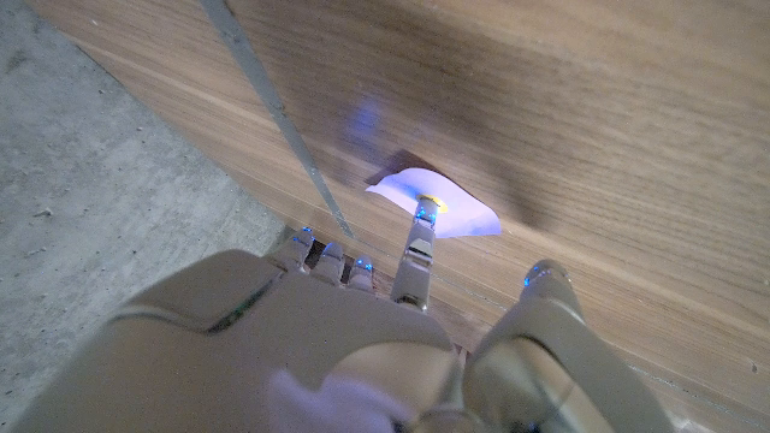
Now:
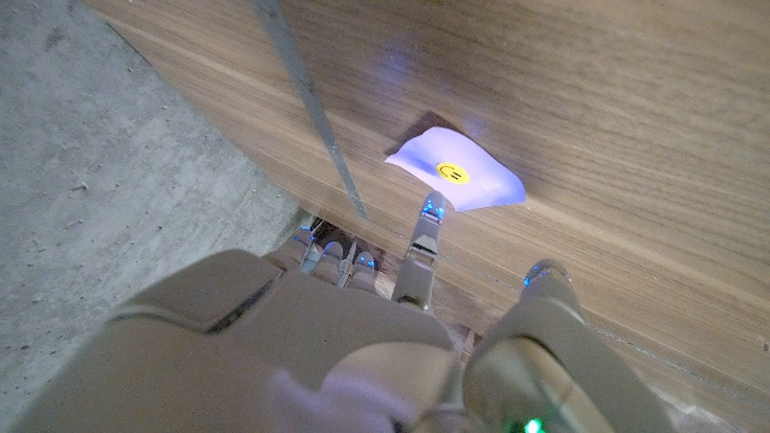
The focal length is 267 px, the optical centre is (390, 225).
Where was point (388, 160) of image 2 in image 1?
[369, 189]
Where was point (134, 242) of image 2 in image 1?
[104, 268]
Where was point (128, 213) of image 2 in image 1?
[98, 238]
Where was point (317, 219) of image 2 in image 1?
hidden
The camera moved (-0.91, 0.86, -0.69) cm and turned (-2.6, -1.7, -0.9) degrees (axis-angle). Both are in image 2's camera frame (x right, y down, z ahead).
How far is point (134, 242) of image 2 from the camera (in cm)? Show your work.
In image 1: (104, 268)
Lens distortion: small
Corrected for the turn = (104, 268) rotated by (2.6, 1.7, 0.9) degrees = (122, 250)
Shift in x = 122 - 134 = -12 px
Pixels from centre = 122 - 390 = -268 px
Depth = (focal length × move right - pixels from centre × move ahead) / shift = (267 × (-0.91) - (-268) × (-0.69)) / (-12) = (-242.97 - 184.92) / (-12) = -427.89 / (-12) = 35.7 cm
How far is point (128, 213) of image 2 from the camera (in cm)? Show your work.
In image 1: (98, 238)
Lens distortion: small
Corrected for the turn = (98, 238) rotated by (2.6, 1.7, 0.9) degrees = (115, 221)
Shift in x = 115 - 128 = -13 px
Pixels from centre = 115 - 390 = -275 px
Depth = (focal length × move right - pixels from centre × move ahead) / shift = (267 × (-0.91) - (-275) × (-0.69)) / (-13) = (-242.97 - 189.75) / (-13) = -432.72 / (-13) = 33.3 cm
